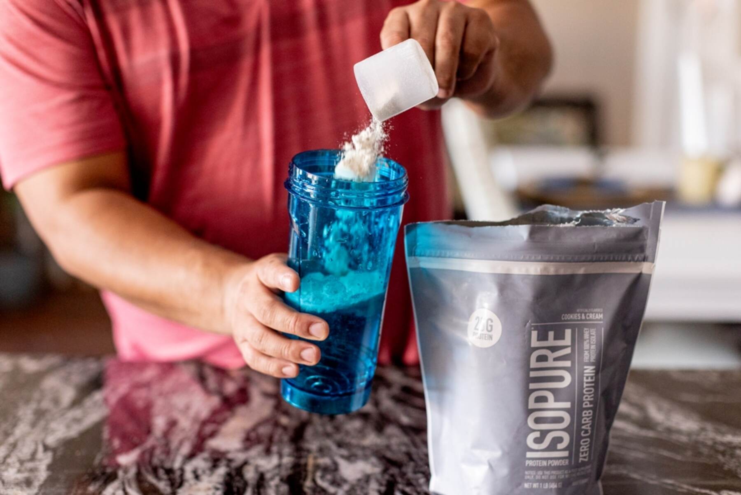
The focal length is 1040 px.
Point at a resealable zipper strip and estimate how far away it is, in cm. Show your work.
Location: (527, 267)
Edge pixels: (410, 263), (652, 269)
Size in pixels = √((652 − 410)² + (269 − 263)²) = 242 px
Actual size ≈ 18.6 cm
Distance from the camera = focal length × actual size / size in pixels = 1040 × 18.6 / 242 = 79.9 cm
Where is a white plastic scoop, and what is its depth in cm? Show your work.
Location: (396, 79)
Edge pixels: (363, 96), (429, 62)
Size in pixels = √((429 − 363)² + (96 − 62)²) = 74 px
Actual size ≈ 5.5 cm
Distance from the camera = focal length × actual size / size in pixels = 1040 × 5.5 / 74 = 77.3 cm
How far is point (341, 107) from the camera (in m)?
1.102
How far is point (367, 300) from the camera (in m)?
0.820
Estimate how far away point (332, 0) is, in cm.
108.4
